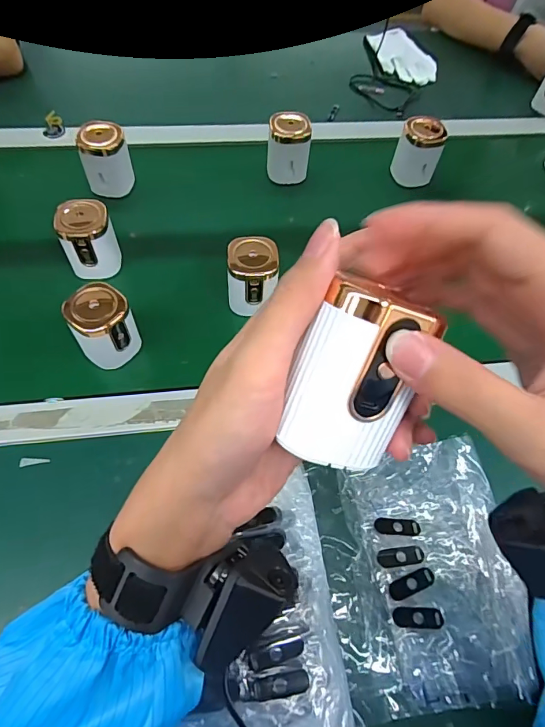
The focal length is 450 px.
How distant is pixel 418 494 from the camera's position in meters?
0.41

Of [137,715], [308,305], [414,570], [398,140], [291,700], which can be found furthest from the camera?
[398,140]

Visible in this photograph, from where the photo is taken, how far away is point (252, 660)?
1.026 ft

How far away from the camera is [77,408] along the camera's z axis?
1.459ft

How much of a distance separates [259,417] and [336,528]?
0.840 ft

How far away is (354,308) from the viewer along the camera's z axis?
0.533 ft

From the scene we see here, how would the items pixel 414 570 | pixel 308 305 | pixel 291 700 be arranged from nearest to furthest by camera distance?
pixel 308 305
pixel 291 700
pixel 414 570

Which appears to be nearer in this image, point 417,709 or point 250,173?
point 417,709

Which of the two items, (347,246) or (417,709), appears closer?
(347,246)

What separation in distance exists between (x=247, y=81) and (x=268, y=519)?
78.3cm

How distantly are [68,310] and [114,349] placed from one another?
2.19 inches

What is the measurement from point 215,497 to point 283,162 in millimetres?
530

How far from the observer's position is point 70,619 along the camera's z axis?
0.692 ft

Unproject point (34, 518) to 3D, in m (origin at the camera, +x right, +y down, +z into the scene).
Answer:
(-0.212, 0.138, 0.399)

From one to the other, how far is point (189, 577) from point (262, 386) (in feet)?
0.35

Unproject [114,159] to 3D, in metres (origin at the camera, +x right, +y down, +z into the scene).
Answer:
(-0.203, -0.261, 0.572)

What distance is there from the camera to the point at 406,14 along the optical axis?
932mm

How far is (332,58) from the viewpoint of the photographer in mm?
819

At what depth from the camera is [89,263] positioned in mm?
504

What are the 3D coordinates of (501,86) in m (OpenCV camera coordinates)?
(0.441, -0.533, 0.860)

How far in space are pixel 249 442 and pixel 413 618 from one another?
0.909 ft

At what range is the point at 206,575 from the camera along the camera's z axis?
0.709 feet

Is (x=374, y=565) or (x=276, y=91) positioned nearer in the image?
(x=374, y=565)
